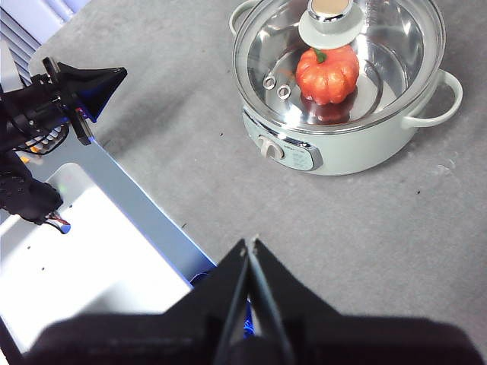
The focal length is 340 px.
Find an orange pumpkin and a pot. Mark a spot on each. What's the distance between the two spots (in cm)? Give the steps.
Orange pumpkin: at (328, 73), depth ≈ 42.5 cm
Pot: at (357, 144), depth ≈ 38.2 cm
Difference in the image plane ≈ 9.6 cm
Depth difference = 42.5 - 38.2 = 4.3 cm
Total distance = √(difference in the image plane² + depth difference²) = √(9.6² + 4.3²) = 10.5 cm
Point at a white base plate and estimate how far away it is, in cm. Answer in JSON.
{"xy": [84, 251], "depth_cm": 53.6}
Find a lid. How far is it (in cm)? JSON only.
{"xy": [342, 65], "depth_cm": 42.2}
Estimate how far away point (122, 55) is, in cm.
67.5
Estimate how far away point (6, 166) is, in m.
0.46
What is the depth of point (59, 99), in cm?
44.3
